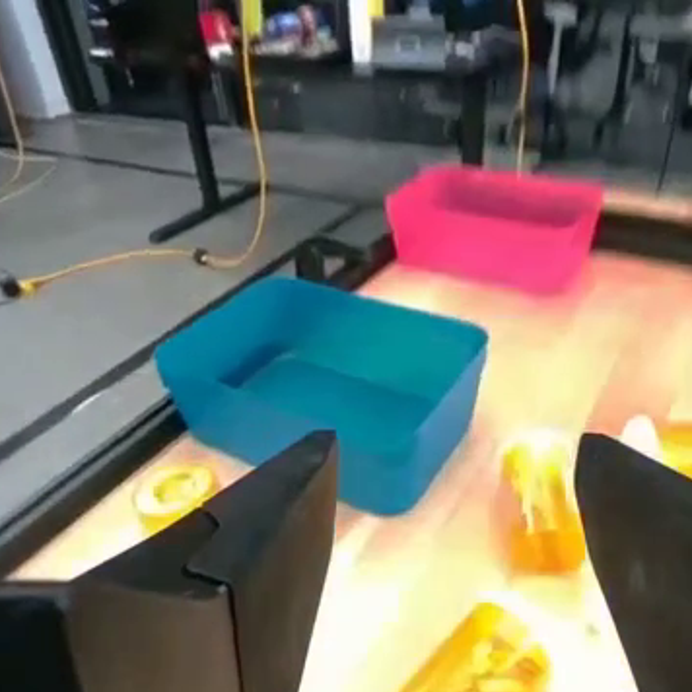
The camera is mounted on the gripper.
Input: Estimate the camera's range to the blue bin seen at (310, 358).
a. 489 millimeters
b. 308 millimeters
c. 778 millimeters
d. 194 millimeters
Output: a.
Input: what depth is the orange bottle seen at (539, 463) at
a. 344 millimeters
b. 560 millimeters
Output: a.
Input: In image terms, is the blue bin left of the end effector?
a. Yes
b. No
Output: a.
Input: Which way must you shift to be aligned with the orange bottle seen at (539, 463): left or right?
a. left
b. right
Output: b.
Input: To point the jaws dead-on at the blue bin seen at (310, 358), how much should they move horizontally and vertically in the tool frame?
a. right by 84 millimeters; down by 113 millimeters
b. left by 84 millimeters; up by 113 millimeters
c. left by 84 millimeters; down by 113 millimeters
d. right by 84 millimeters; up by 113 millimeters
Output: c.
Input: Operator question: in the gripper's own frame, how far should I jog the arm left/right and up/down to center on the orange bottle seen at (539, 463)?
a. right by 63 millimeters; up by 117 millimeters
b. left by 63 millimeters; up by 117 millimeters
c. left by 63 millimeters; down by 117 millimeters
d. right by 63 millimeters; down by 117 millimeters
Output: d.
